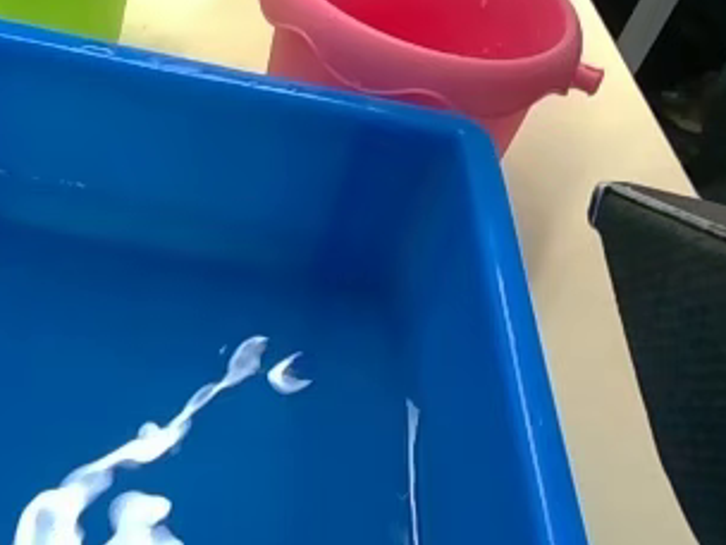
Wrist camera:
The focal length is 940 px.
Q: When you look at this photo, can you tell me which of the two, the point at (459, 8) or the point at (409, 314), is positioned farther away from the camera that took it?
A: The point at (459, 8)
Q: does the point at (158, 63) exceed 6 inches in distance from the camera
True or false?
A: True
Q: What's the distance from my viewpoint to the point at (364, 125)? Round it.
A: About 10 inches
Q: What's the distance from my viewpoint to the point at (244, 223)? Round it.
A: About 11 inches
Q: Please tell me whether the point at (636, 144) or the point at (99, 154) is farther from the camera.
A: The point at (636, 144)
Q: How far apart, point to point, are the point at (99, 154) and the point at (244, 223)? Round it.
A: About 2 inches
